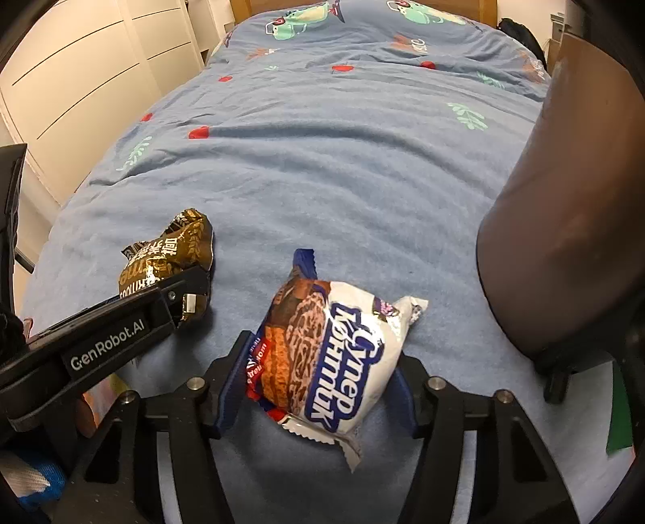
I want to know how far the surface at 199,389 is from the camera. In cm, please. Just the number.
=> 7.1
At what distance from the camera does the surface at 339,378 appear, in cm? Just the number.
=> 8.5
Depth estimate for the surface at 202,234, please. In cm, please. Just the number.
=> 14.7
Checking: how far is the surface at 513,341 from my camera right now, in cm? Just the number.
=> 10.7
